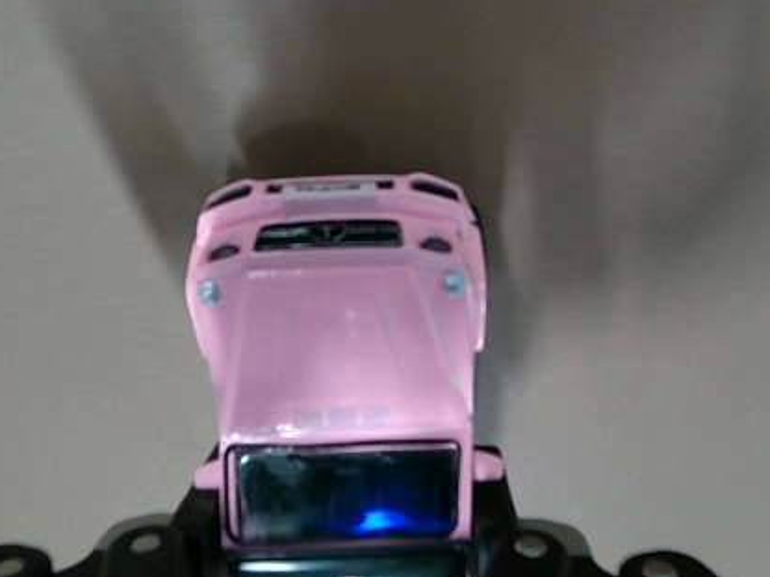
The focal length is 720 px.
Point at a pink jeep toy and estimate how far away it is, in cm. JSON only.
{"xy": [336, 292], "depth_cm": 11.8}
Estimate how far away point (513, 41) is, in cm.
12.3
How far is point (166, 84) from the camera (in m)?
0.13
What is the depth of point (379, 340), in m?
0.12
